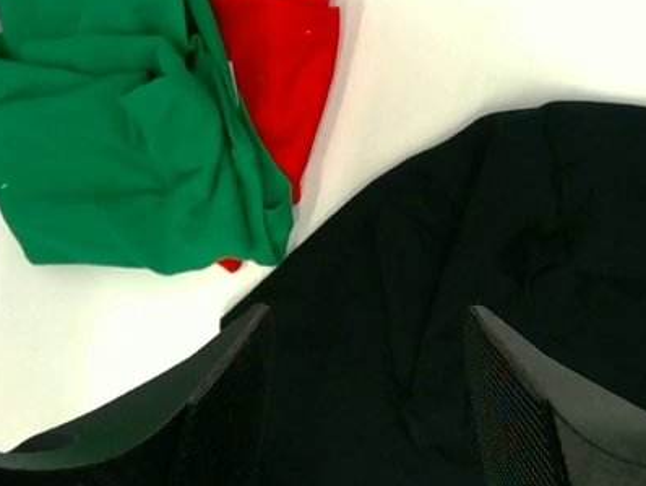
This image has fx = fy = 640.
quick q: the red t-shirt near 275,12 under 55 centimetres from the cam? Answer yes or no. Yes.
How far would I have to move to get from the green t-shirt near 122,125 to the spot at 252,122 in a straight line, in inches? 3.3 inches.
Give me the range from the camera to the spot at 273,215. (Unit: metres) 0.440 metres.
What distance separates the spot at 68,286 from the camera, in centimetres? 52.3 centimetres.
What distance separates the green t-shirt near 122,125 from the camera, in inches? 16.9 inches.
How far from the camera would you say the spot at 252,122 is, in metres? 0.442 metres.
